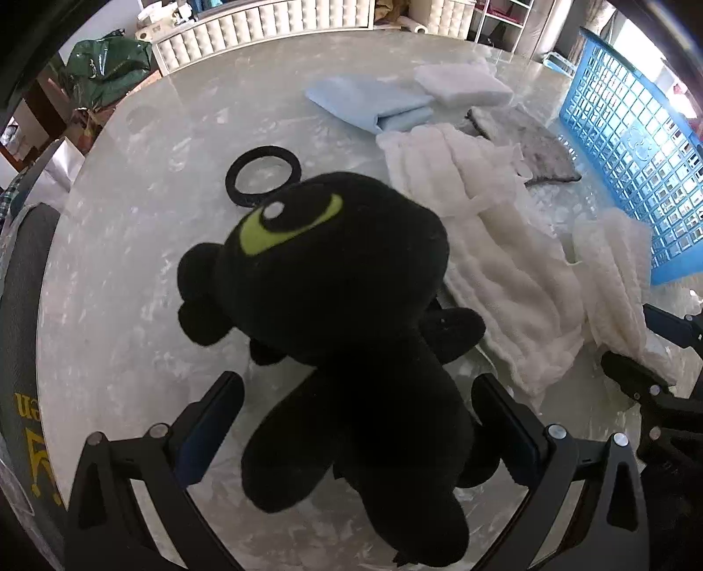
- i need the depth for the black plush toy seen at [334, 308]
In mm, please. Roughly is fine. Digits only.
= 66
- Need the farther of the spot at [132, 309] and the spot at [280, 413] from the camera.
= spot at [132, 309]
- Where in the image do you see the marble table, and how far from the camera (in mm)?
= [132, 264], 125 mm
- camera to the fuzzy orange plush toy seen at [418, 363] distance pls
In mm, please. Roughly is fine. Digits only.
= Not visible
